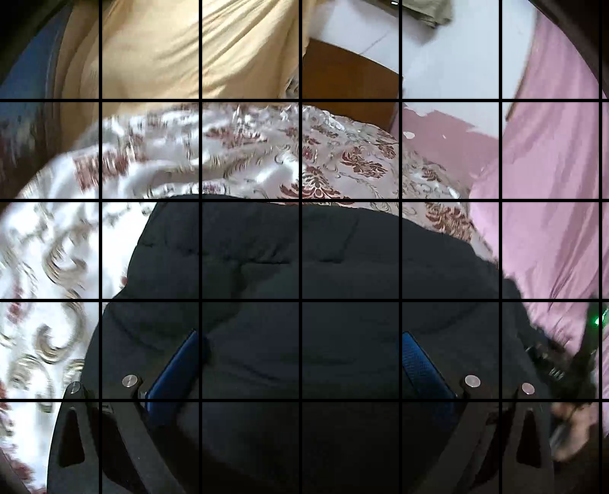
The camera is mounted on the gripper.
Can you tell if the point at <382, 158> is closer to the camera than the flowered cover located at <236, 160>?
no
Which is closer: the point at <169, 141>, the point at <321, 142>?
the point at <169, 141>
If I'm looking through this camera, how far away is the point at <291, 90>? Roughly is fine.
108cm
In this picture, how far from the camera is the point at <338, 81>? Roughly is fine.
110cm
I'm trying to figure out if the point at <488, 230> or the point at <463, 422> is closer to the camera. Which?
the point at <463, 422>
